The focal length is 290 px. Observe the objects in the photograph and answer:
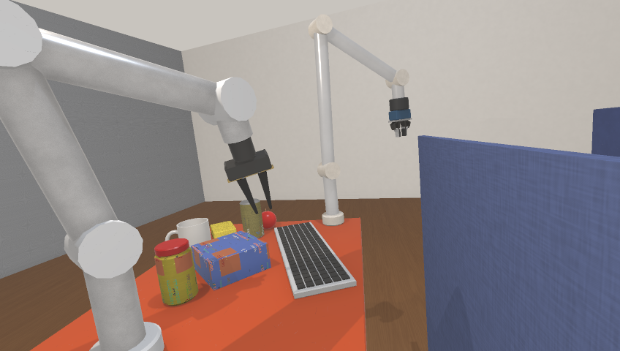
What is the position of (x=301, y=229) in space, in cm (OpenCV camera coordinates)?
(-2.7, 17.4, 93.2)

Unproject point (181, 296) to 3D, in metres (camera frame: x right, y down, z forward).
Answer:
(-0.261, 0.246, 0.592)

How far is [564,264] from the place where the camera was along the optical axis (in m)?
0.30

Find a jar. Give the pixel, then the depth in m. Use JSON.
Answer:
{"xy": [175, 271], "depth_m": 0.583}

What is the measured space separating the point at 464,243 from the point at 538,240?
27.0cm

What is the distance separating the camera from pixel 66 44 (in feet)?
1.19

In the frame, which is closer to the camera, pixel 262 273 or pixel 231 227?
pixel 262 273

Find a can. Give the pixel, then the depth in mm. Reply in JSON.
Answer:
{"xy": [251, 219], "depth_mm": 926}

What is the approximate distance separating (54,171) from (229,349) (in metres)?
0.35

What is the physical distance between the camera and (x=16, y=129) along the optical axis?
341 mm

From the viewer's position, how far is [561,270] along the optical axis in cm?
31.0

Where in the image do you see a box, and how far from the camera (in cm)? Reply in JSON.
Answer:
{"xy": [230, 258], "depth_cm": 65.9}

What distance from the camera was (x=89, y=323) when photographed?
1.852ft

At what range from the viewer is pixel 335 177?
0.97m

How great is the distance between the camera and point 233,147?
0.56 meters

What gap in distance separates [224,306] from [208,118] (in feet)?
1.20

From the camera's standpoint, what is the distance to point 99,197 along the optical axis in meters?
0.40

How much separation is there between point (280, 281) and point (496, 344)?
1.358ft

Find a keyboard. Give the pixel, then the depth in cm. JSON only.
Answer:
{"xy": [311, 261], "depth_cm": 69.7}

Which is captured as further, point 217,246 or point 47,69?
point 217,246

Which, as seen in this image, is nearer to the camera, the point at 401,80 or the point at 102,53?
the point at 102,53
